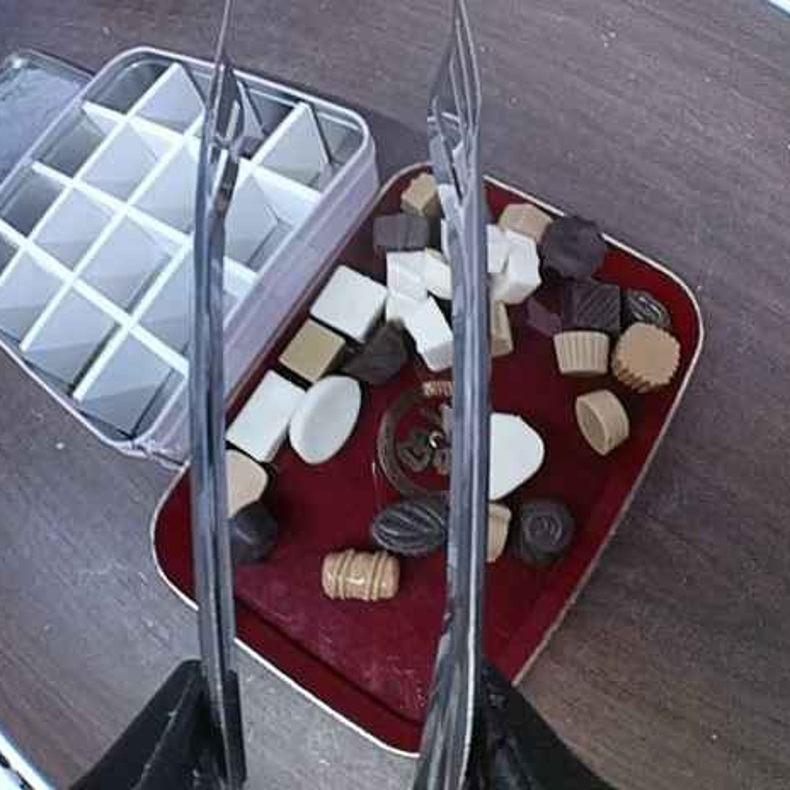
Question: Determine the vertical component, in the gripper camera image, of the white divided box @ [92, 266]'s offset from the gripper's pointing line. Use a full sentence.
Answer: In the eye-in-hand camera, the up/down gap between the gripper's aim and the white divided box @ [92, 266] is 3.2 centimeters up.

Question: Sideways, where's the tray @ [361, 658] compared to the fingertips? Use a full sentence.
Answer: To be in line with the tray @ [361, 658], the fingertips should slide 1.3 centimeters to the right.

Question: The chocolate @ [547, 530] right of the gripper?
Answer: Yes.

Question: how much further forward from the fingertips to the chocolate @ [547, 530]
Use a full sentence.
Answer: In the pointing direction, the distance still to close between the jaws and the chocolate @ [547, 530] is 10.7 centimeters.

